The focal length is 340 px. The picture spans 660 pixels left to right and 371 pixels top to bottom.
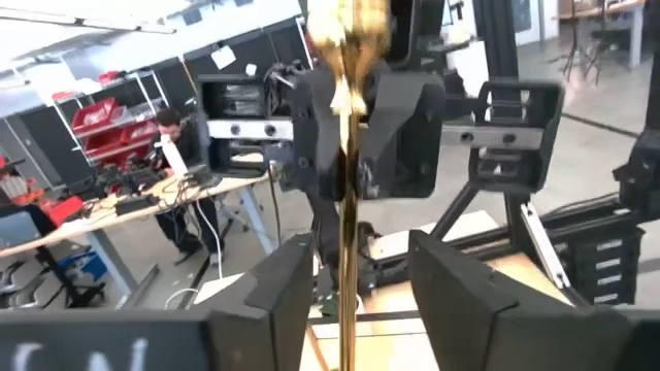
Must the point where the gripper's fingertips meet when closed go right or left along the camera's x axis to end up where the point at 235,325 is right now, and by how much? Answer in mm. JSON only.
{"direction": "left", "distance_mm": 23}

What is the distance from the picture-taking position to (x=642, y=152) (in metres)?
0.60

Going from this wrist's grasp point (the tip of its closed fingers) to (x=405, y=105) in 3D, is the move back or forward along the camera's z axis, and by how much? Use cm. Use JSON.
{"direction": "forward", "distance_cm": 3.2}

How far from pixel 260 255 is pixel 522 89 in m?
2.72

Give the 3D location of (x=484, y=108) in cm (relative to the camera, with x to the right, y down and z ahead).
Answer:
(7.7, -4.1, 17.0)

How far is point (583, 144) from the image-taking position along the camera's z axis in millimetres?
2988

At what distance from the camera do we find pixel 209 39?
4621 mm

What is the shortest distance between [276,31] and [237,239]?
3.06 m

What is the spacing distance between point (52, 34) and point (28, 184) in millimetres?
2761

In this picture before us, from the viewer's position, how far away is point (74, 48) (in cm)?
444.2

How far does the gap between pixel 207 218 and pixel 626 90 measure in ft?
15.64

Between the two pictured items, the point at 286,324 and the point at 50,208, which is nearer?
the point at 286,324

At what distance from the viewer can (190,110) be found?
2215 mm

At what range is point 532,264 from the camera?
62.9cm

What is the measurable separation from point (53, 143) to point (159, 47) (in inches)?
80.49

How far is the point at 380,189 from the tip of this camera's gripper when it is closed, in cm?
2.0

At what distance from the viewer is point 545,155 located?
0.537ft

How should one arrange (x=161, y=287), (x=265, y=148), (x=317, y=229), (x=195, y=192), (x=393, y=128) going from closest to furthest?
(x=393, y=128) → (x=265, y=148) → (x=317, y=229) → (x=195, y=192) → (x=161, y=287)

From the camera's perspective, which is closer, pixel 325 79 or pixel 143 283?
pixel 325 79

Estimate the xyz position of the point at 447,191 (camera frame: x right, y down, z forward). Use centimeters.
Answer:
(101.7, 2.2, 296.5)

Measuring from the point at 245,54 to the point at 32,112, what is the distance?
302.8 centimetres

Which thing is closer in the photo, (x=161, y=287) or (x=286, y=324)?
(x=286, y=324)

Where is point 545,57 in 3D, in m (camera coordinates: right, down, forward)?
(3.021, -1.873, 4.701)

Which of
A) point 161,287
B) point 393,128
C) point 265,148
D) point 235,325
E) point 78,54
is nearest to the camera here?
point 235,325

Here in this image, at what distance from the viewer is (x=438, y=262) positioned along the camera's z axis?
3.15 inches

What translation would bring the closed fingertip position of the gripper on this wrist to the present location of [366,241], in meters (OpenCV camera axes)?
(0.070, 0.107, 0.684)

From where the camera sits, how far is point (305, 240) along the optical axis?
9.6 cm
